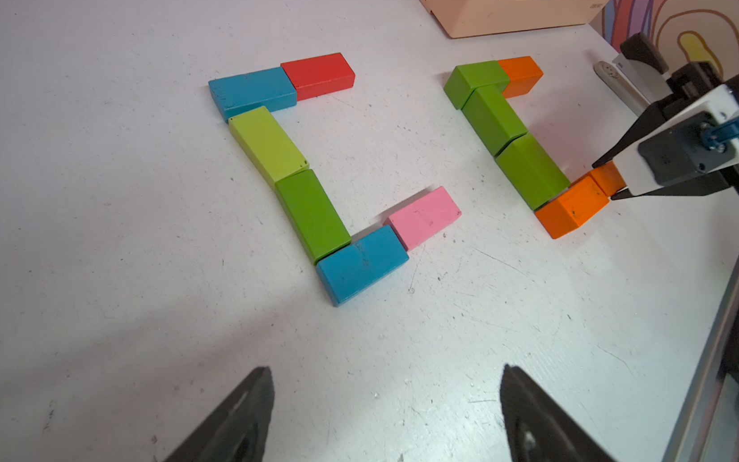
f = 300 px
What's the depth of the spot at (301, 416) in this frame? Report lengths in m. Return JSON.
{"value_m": 0.18}

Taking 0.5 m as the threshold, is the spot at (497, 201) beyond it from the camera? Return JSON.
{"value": false}

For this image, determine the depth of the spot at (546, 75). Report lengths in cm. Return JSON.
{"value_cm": 39}

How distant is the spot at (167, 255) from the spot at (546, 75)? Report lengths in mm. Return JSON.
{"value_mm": 467}

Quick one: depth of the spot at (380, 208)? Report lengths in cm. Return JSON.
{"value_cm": 24}

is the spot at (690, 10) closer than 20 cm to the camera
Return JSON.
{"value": false}

